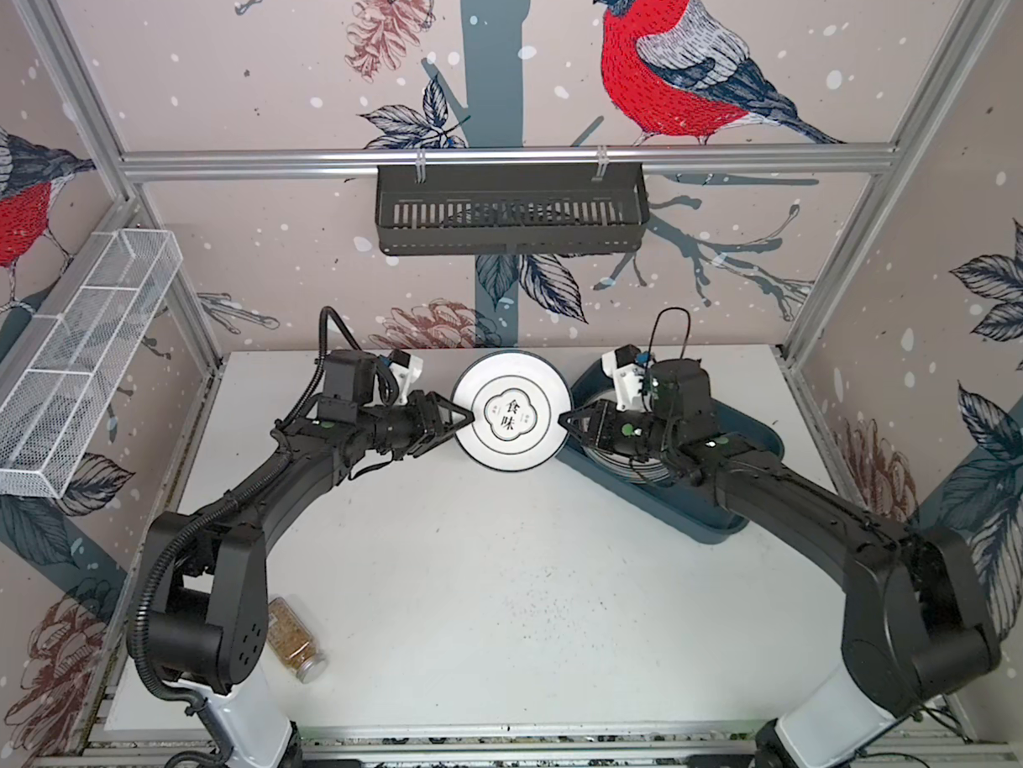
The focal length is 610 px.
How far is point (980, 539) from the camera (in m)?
0.804
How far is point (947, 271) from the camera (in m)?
0.847
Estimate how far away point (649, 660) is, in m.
0.856
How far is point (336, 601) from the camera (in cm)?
90.3
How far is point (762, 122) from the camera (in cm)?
92.8
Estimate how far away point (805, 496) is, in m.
0.564
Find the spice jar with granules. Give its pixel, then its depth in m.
(291, 641), 0.823 m
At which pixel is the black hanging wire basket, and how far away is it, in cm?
(423, 208), 95.4 cm
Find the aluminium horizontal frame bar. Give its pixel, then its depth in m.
(412, 165), 0.914 m
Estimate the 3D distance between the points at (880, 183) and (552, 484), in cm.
70.5
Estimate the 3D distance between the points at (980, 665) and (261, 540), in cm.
56.6
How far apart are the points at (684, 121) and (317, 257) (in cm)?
64.6
